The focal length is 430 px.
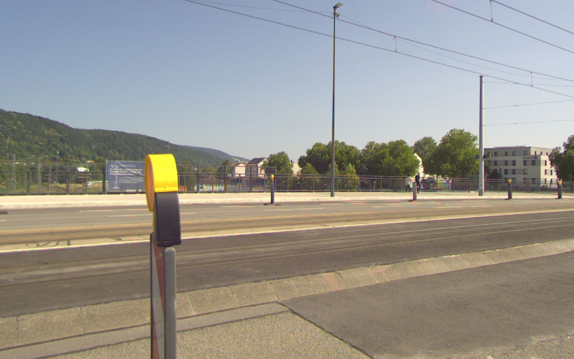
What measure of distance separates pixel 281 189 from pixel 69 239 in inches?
964

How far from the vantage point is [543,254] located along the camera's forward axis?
774 cm

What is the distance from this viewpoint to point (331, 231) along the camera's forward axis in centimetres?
871

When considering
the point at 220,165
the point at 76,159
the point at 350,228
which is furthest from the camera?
the point at 220,165

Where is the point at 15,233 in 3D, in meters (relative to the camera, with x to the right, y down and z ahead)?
(-5.09, 0.98, 7.85)

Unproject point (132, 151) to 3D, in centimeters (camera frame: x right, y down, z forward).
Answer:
(-49, -9, 134)

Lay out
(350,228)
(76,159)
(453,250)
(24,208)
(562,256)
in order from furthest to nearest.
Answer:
(76,159) > (24,208) > (350,228) > (562,256) > (453,250)

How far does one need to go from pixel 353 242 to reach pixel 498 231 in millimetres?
3686

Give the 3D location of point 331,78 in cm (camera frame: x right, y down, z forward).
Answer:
(292, -648, 2877)

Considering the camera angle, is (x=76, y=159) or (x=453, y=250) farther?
(x=76, y=159)

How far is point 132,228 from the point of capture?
9.01m

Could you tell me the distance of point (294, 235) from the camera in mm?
8056

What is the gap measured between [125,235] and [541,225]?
9218mm

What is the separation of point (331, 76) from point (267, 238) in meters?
22.6

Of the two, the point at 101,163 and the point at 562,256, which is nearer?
the point at 562,256

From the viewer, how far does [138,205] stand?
18022mm

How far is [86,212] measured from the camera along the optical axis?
47.6 ft

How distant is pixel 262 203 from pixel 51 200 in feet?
31.7

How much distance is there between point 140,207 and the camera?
676 inches

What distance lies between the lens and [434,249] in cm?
709

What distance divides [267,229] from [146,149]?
7.35 meters

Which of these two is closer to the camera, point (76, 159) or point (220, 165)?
point (76, 159)

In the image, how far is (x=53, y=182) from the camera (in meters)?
23.8
